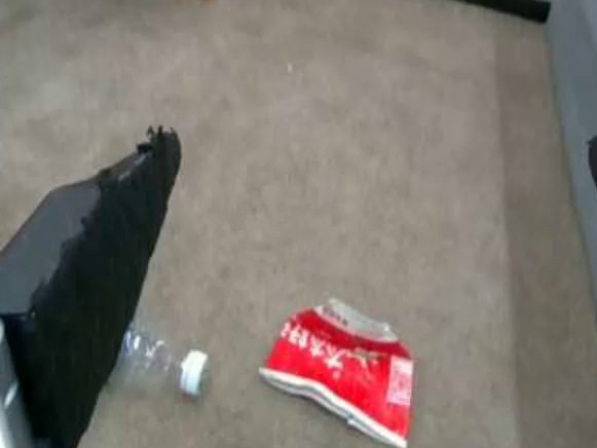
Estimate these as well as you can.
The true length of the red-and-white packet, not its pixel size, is one hundred fifty-six millimetres.
